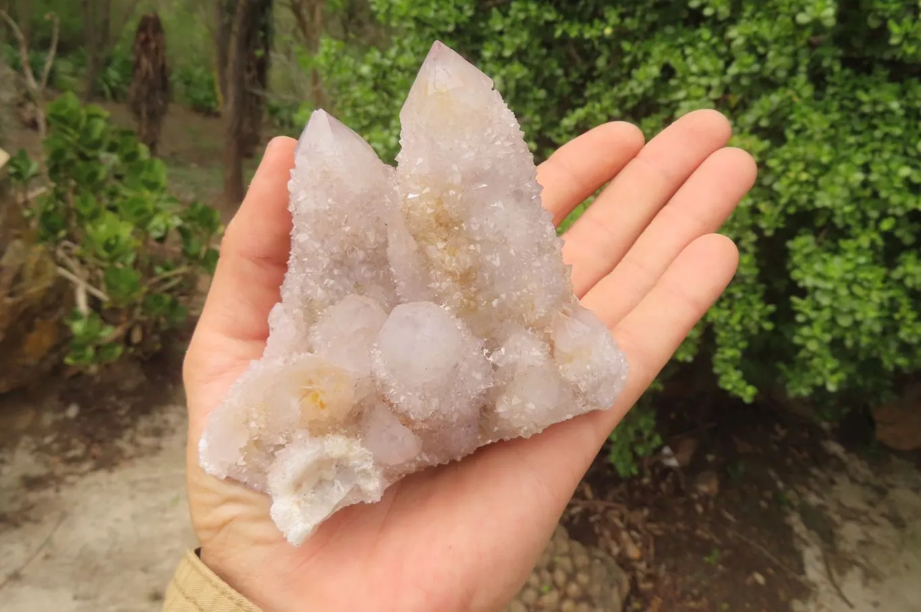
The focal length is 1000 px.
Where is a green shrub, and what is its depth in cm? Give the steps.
Location: (115, 233)
Endpoints: (65, 93), (156, 349)
Size in pixels = sqrt((156 - 65)^2 + (349 - 93)^2) = 272 px
True size ≈ 55.0 cm
Distance = focal length * true size / size in pixels = 1000 * 55.0 / 272 = 202.2 cm
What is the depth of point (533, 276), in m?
1.136
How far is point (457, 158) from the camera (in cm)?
108.3
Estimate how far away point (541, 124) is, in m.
1.682
